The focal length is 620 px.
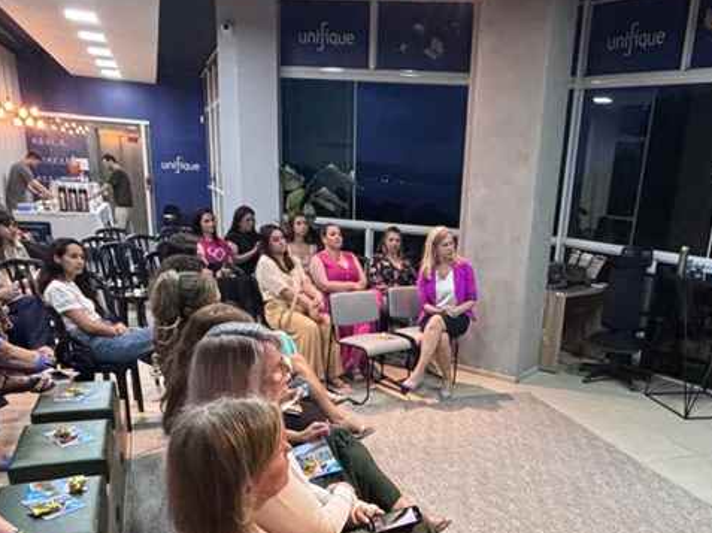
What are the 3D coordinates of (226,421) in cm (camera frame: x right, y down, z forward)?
(-27, 35, 136)

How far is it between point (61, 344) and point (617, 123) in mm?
4931

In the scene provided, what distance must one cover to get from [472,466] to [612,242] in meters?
3.28

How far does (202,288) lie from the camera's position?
3177mm

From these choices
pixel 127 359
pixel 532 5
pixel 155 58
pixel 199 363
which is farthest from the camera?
pixel 155 58

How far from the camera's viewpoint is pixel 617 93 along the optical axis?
19.1ft

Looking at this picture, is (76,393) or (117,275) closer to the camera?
(76,393)

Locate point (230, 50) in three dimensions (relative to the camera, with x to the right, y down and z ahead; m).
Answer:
(-1.19, -2.13, 7.40)

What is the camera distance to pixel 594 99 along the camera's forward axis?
6.05 metres

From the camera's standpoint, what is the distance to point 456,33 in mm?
6450

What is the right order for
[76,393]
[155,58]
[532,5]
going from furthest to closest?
[155,58]
[532,5]
[76,393]

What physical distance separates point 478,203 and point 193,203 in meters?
11.1

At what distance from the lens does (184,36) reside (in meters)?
10.9

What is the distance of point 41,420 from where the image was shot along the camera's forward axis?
285cm

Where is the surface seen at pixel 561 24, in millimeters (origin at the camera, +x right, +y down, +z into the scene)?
(1648, -1798, 5059)

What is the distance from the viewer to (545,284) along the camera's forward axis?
5478 mm

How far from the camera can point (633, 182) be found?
18.7 ft

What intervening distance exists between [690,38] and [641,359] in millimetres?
2659

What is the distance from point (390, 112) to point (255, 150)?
1.56 meters

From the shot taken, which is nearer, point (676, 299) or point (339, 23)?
point (676, 299)

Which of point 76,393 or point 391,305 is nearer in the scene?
point 76,393

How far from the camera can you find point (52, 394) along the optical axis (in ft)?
10.2

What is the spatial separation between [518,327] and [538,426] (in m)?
1.23
